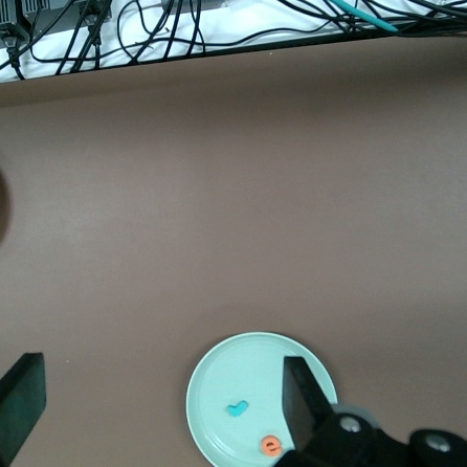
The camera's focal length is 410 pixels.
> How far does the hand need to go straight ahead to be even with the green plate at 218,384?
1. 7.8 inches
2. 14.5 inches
2
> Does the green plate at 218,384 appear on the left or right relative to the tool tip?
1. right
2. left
1
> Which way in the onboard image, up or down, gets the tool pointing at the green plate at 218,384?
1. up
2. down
2
